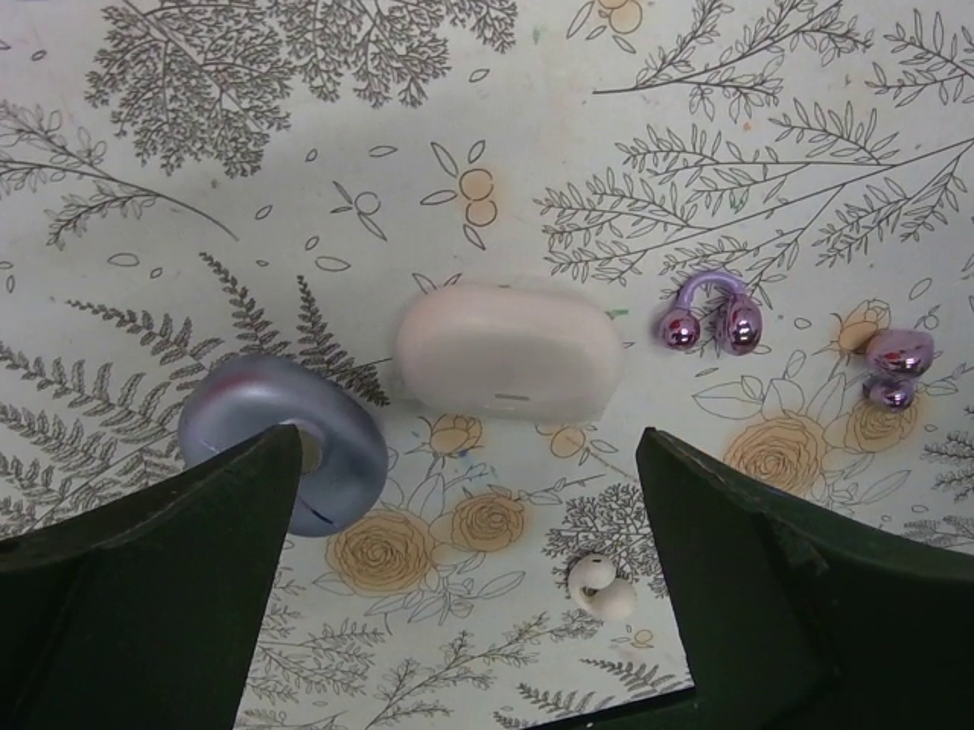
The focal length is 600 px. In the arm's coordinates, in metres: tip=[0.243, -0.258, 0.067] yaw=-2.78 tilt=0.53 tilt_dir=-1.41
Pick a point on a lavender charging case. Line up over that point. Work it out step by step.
Lavender charging case: pixel (251, 394)
Where the gripper would land: (460, 402)
Gap right in the image ≈ -0.058 m
Gap up in the image ≈ 0.004 m
Image right, in the arm's axes = (cos(yaw), sin(yaw)) = (cos(-2.78), sin(-2.78)) = (-0.935, -0.354)
Image up, in the arm's axes = (-sin(yaw), cos(yaw)) = (0.354, -0.935)
Move = gap right * image right + gap up * image up = -0.058 * (-0.935, -0.354) + 0.004 * (0.354, -0.935) = (0.056, 0.017) m
New position = tip + move = (0.243, -0.258) + (0.056, 0.017) = (0.299, -0.241) m
Length of the move = sqrt(0.056^2 + 0.017^2) = 0.059 m
Lined up to begin with (within 0.02 m)? 0.059 >= 0.02, so no
